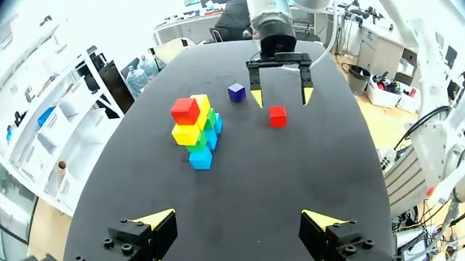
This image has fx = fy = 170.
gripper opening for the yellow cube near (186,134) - 40 millimetres.
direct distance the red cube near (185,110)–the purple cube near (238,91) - 196 millimetres.
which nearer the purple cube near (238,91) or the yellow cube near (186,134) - The yellow cube.
